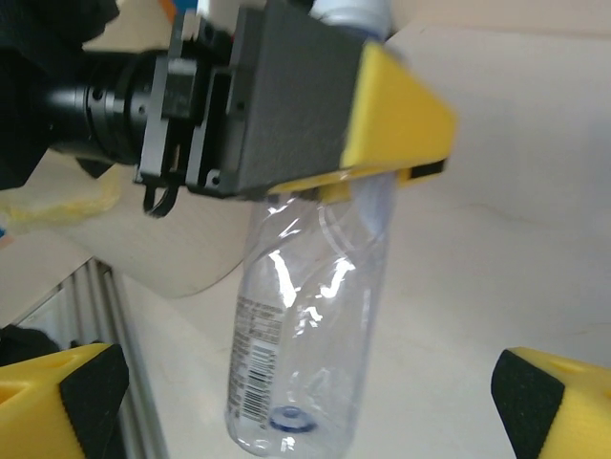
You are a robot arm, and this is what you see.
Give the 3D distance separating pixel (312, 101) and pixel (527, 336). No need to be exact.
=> roughly 285 millimetres
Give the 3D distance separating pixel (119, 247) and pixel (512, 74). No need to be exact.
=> roughly 549 millimetres
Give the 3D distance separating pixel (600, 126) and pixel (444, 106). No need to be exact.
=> roughly 386 millimetres
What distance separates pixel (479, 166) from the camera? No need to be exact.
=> roughly 428 millimetres
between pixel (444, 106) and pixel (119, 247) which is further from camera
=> pixel (119, 247)
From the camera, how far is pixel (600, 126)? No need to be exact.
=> roughly 391 millimetres
